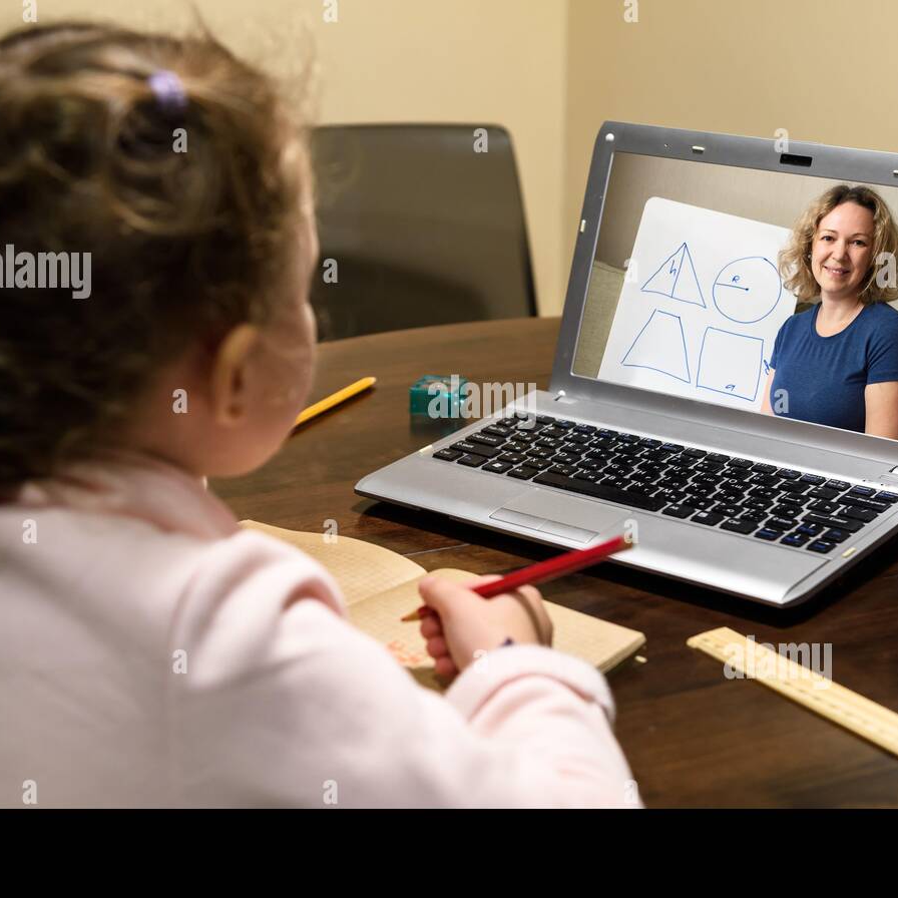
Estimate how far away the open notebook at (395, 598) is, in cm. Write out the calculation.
Edges: (244, 524), (637, 651)
Real span across the line of sight: about 27.6 cm
Apparent span = sqrt((637 - 244)^2 + (651 - 524)^2) = 413 px
Focal length: about 1300 px
Distance = focal length * real span / apparent span = 1300 * 27.6 / 413 = 86.9 cm
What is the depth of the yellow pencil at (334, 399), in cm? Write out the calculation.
Edges: (295, 421), (376, 379)
Real span across the line of sight: about 9.2 cm
Apparent span = sqrt((376 - 295)^2 + (421 - 379)^2) = 91 px
Distance = focal length * real span / apparent span = 1300 * 9.2 / 91 = 131.4 cm
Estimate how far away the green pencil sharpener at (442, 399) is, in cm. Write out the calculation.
Edges: (408, 394), (468, 394)
Real span across the line of sight: about 5.8 cm
Apparent span = 468 - 408 = 60 px
Distance = focal length * real span / apparent span = 1300 * 5.8 / 60 = 125.7 cm
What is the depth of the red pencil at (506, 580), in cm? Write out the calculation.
Edges: (402, 619), (633, 541)
Real span across the line of sight: about 15.2 cm
Apparent span = sqrt((633 - 402)^2 + (619 - 541)^2) = 244 px
Distance = focal length * real span / apparent span = 1300 * 15.2 / 244 = 81.0 cm
